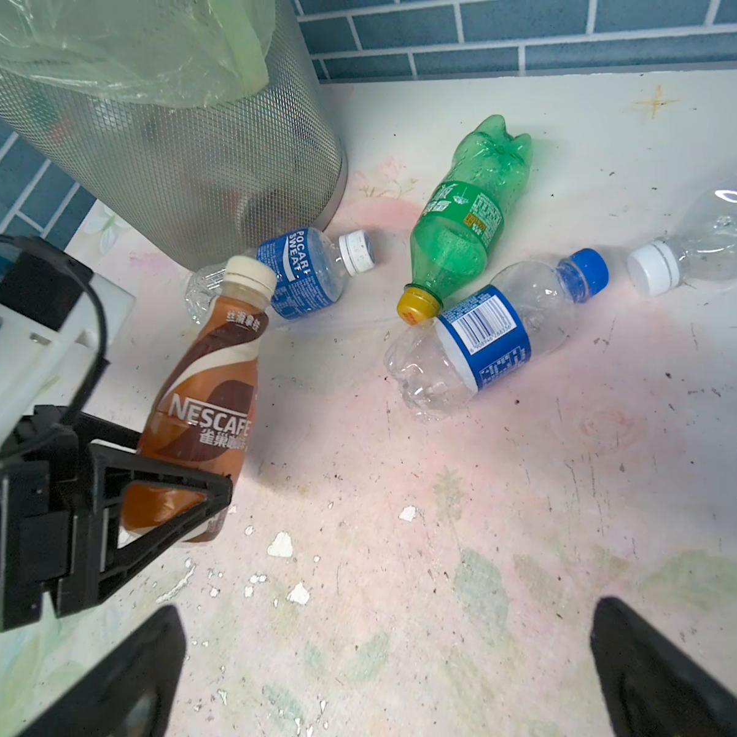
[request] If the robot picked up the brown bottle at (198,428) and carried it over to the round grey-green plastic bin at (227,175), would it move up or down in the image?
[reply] up
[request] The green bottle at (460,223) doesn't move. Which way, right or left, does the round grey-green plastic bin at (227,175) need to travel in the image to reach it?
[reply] right
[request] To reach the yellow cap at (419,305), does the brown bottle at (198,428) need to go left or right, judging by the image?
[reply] right
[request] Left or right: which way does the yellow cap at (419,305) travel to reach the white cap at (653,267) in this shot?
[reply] right
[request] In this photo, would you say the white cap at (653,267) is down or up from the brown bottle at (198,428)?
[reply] up
